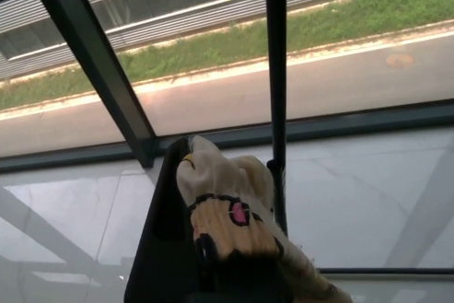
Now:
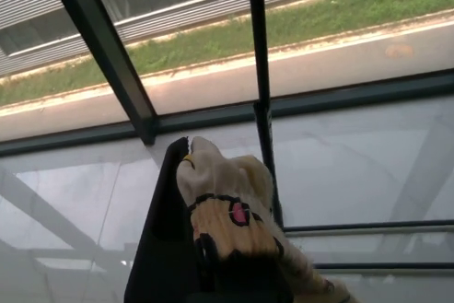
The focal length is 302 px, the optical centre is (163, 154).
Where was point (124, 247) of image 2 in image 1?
[122, 261]
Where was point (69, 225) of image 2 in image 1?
[68, 237]
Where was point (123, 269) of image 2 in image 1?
[121, 284]
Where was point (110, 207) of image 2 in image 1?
[109, 220]
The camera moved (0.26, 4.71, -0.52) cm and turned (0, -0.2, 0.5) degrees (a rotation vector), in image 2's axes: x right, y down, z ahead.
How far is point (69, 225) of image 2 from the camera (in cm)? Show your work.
In image 1: (68, 237)
Lens distortion: small
With the camera's turn undone = (68, 237) rotated by (0, 0.2, -0.5) degrees = (70, 238)
Parallax in y = 238 - 225 = 13 px
Pixels from centre = 238 - 154 = 84 px
Depth = (focal length × move down - pixels from centre × move ahead) / parallax = (302 × 4.71 - 84 × (-0.52)) / 13 = (1422.42 - (-43.68)) / 13 = 1466.1 / 13 = 112.8 cm
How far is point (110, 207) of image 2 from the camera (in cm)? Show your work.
In image 1: (109, 220)
Lens distortion: small
With the camera's turn undone = (109, 220) rotated by (0, 0.2, -0.5) degrees = (111, 220)
Parallax in y = 220 - 207 = 13 px
Pixels from centre = 220 - 154 = 66 px
Depth = (focal length × move down - pixels from centre × move ahead) / parallax = (302 × 4.71 - 66 × (-0.52)) / 13 = (1422.42 - (-34.32)) / 13 = 1456.74 / 13 = 112.1 cm
